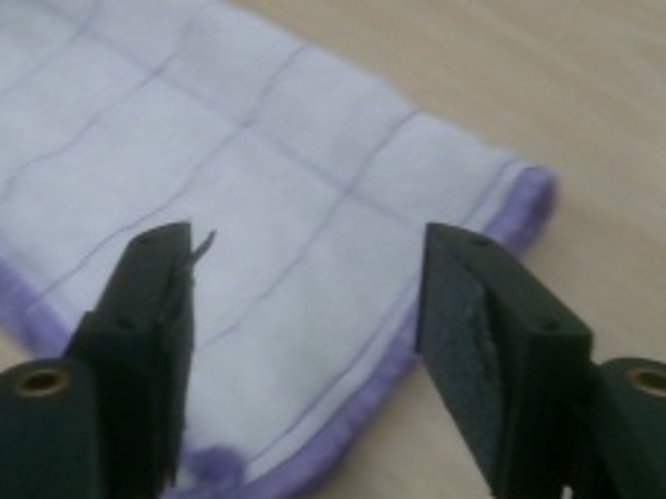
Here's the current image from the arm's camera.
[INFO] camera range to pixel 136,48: 0.237m.
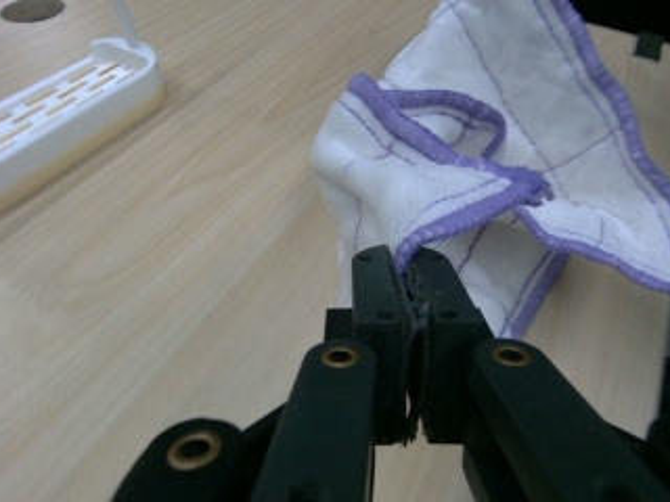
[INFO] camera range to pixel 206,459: 0.057m.
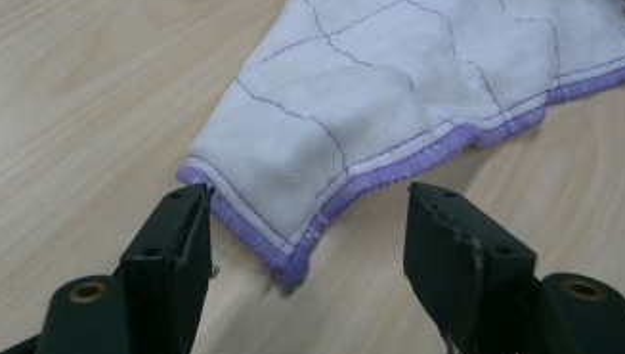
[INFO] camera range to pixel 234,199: 0.137m.
